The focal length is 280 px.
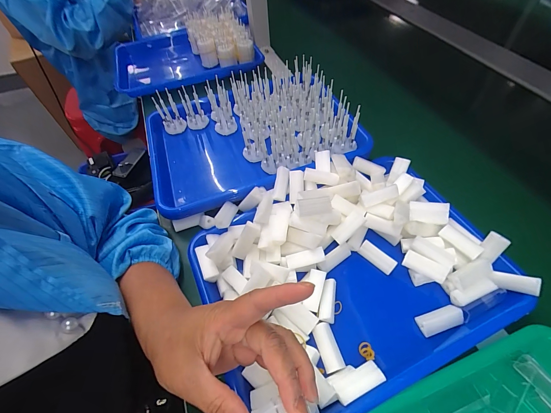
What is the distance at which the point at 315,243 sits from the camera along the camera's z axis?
0.328m

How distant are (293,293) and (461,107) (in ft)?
4.217

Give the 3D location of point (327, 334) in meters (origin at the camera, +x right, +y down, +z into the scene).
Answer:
(0.056, 0.137, 0.295)

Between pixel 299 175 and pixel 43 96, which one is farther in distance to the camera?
pixel 43 96

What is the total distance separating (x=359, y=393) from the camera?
248 millimetres

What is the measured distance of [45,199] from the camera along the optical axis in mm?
237

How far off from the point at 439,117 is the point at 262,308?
1.276m

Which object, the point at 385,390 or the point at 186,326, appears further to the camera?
the point at 385,390

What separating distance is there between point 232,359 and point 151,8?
926 millimetres

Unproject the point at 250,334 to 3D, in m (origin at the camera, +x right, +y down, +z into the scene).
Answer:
(-0.018, 0.091, 0.195)

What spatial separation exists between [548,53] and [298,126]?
154.5cm

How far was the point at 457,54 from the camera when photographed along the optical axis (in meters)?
0.848

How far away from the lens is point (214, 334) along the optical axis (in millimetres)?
193

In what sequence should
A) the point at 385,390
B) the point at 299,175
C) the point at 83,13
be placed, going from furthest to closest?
1. the point at 83,13
2. the point at 299,175
3. the point at 385,390

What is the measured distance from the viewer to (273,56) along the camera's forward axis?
69.4cm

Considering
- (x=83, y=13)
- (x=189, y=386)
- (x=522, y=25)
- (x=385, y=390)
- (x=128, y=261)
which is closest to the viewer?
(x=189, y=386)

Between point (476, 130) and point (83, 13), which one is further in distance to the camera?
point (476, 130)

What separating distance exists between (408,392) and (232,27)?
28.31 inches

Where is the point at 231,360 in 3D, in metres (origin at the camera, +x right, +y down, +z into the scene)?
(-0.037, 0.128, 0.228)

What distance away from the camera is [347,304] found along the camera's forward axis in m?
0.322

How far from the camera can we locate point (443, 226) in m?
0.332

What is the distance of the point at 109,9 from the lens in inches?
28.32

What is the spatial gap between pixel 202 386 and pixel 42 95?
1.548 meters
